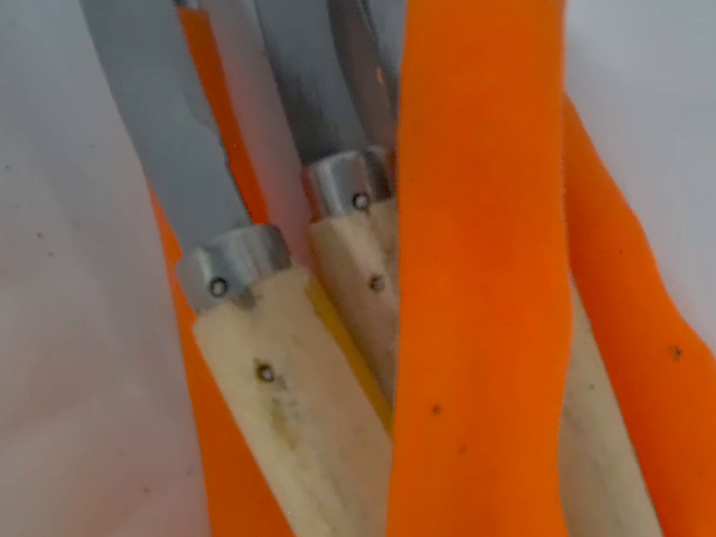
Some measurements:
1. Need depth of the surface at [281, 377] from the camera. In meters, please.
0.086 m
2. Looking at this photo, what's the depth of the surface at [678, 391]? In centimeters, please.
10.2 cm
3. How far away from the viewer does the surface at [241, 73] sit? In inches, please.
4.4 in
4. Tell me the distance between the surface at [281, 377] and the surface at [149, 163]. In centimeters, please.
3.6 cm
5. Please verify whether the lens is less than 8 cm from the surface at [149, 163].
no
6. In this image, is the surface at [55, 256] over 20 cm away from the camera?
no
